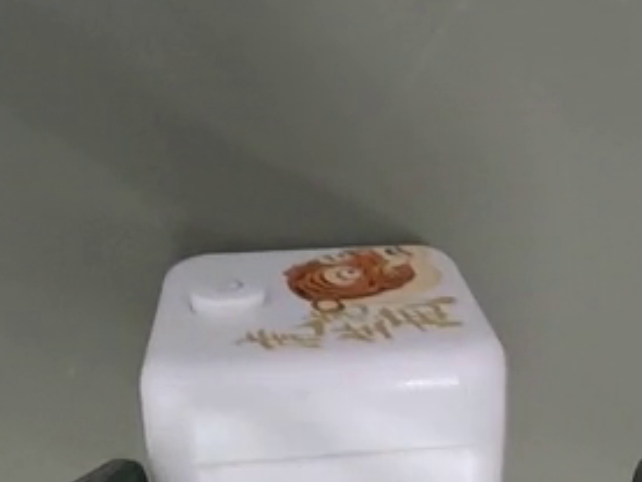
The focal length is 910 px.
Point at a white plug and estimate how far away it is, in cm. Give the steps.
Position in the image: (323, 388)
Opposite edges: (150, 463), (502, 446)
Span in pixels = sqrt((502 - 150)^2 + (463 - 446)^2) = 352 px
Real span ≈ 5.4 cm
Depth = focal length * real span / span in pixels = 910 * 5.4 / 352 = 14.0 cm
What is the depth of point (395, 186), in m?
0.180
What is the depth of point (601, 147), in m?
0.183
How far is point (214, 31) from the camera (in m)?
0.163
